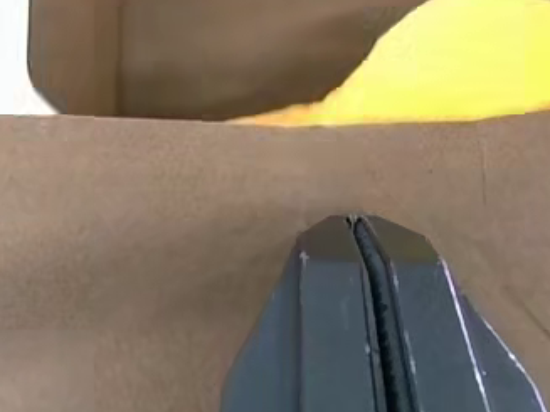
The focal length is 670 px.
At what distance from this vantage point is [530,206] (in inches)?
4.19

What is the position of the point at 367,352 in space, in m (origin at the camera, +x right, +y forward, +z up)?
(0.009, 0.066, -0.015)

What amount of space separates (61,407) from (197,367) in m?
0.021

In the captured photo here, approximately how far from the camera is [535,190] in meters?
0.107

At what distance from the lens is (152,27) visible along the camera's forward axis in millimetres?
249

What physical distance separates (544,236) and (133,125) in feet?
0.228

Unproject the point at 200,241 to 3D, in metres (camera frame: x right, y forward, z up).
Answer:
(-0.012, 0.106, -0.006)

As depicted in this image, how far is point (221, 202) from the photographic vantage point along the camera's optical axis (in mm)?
107

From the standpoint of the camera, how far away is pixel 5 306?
0.103m

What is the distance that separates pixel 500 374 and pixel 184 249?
0.056 m

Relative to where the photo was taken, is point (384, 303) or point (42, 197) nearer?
point (384, 303)

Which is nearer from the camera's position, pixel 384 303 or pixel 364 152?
pixel 384 303

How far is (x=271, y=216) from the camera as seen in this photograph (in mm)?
108

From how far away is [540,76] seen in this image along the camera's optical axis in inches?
4.79

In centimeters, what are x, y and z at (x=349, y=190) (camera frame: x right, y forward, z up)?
(1.2, 10.8, 0.3)

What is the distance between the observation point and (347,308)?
70mm

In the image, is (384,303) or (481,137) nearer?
(384,303)

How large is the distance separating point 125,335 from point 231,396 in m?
0.040

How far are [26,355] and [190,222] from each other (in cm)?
3.2

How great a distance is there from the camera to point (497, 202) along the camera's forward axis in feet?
0.352

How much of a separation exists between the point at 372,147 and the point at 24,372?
2.56 inches
